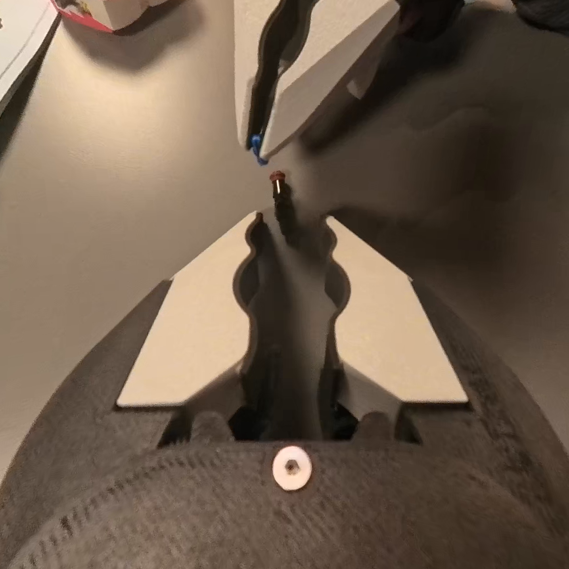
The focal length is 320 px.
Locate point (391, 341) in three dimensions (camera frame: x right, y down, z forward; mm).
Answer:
(26, 13, 77)

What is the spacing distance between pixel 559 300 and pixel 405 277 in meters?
0.125

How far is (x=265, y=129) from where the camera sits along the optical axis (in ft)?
0.364

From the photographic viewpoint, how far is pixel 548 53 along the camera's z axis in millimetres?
186

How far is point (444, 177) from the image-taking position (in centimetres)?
16.6

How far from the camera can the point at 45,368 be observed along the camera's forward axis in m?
0.136

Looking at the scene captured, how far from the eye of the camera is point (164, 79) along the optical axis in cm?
15.8

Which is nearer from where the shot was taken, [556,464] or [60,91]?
[556,464]

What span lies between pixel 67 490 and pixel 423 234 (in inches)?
6.29

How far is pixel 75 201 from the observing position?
0.478ft

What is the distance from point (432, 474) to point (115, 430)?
0.055 m

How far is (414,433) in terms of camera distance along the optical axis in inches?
2.49

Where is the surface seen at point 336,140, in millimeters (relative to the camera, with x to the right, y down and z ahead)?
(28, -78, 163)

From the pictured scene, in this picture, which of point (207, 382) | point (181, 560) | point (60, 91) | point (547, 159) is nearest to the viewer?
point (181, 560)

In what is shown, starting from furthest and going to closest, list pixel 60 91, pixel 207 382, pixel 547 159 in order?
pixel 547 159 > pixel 60 91 > pixel 207 382

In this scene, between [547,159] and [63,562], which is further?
[547,159]

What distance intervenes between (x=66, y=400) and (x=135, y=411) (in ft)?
0.046

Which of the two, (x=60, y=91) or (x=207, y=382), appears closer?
(x=207, y=382)

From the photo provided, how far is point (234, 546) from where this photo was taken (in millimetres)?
47

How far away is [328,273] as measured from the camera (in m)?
0.108

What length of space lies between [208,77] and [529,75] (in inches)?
7.77

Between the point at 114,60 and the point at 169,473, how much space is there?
192 mm

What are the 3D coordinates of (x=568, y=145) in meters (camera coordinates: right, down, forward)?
(0.170, -0.084, 0.177)
